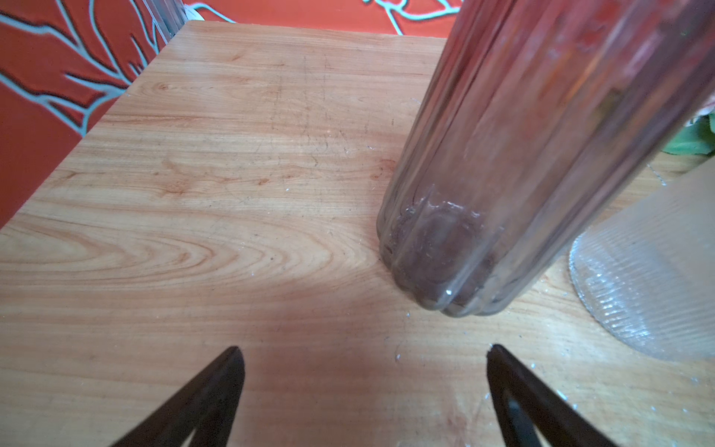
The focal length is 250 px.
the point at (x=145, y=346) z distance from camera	0.149 m
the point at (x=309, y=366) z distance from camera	0.147 m
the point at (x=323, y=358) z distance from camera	0.149 m
